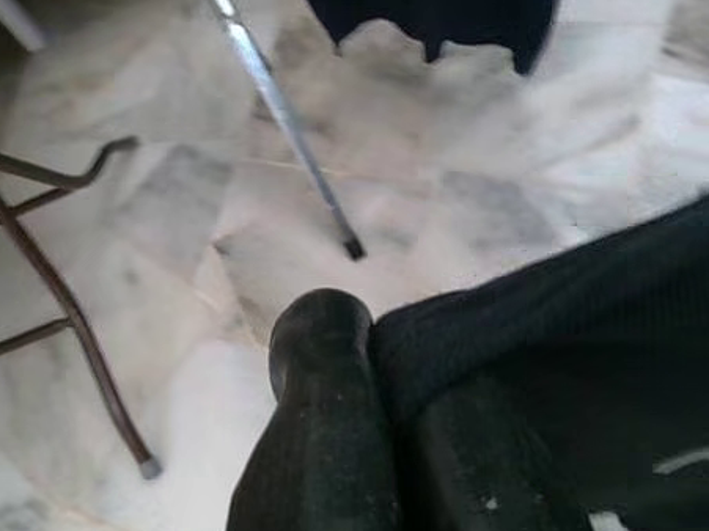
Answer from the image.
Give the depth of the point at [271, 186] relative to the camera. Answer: 39.7 inches
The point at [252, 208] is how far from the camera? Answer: 39.2 inches
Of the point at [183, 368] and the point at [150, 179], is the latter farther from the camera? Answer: yes
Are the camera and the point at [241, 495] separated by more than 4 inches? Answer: no
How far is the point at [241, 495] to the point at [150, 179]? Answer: 43.0 inches
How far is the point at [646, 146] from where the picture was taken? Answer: 35.1 inches
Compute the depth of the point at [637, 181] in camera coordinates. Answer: 34.3 inches
